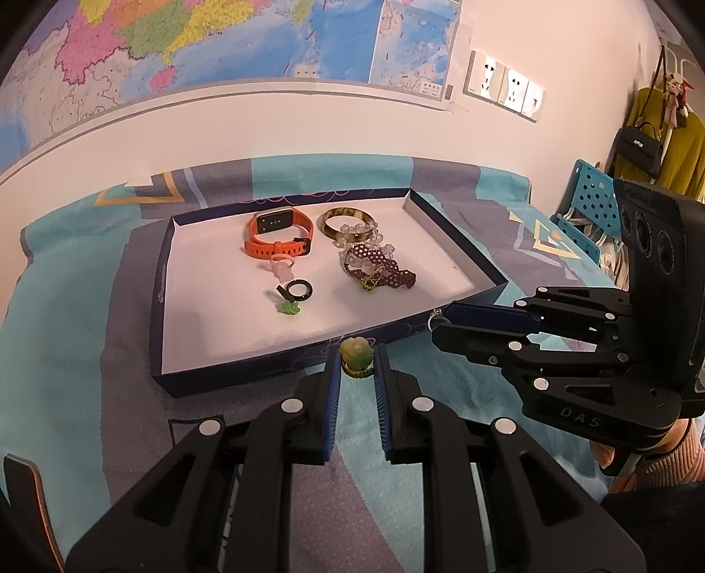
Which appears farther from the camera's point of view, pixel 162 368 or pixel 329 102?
pixel 329 102

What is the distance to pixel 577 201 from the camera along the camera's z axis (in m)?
0.64

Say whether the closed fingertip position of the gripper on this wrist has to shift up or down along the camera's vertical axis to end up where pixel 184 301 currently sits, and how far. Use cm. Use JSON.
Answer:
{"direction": "up", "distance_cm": 2.1}

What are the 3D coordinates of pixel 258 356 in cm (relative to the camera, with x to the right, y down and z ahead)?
(-5.5, 4.2, 14.6)

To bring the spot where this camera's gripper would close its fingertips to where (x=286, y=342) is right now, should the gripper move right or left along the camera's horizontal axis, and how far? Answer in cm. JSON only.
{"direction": "left", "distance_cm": 5.0}

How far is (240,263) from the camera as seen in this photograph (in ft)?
0.78

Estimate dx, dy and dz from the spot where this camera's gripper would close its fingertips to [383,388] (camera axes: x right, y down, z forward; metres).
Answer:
(0.010, 0.002, -0.041)

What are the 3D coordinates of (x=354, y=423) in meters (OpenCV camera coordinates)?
(-0.001, 0.088, 0.156)

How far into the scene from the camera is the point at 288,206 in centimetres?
27.2

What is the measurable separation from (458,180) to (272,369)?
0.46 meters

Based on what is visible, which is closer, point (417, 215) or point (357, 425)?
point (357, 425)

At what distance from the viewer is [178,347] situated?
16.5 centimetres

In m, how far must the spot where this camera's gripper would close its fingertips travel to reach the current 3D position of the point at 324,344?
0.04

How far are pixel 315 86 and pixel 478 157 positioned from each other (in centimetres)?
34.8

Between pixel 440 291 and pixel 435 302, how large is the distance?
17mm

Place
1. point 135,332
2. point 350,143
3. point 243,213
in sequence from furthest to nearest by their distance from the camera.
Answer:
point 350,143 > point 243,213 > point 135,332

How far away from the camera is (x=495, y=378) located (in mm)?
190

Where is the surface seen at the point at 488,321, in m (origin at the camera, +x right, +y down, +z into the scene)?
(0.081, 0.022, 0.149)

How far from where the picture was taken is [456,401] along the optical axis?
174 millimetres

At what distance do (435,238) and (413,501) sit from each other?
0.28m

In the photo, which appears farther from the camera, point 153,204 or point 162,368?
point 153,204

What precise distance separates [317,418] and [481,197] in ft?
1.82

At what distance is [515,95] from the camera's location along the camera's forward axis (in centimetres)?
37.0

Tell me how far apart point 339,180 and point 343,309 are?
0.760 feet

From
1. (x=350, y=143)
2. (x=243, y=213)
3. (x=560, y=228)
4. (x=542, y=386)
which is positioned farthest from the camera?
(x=560, y=228)

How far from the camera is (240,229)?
0.27 m

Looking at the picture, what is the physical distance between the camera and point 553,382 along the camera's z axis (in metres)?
0.09
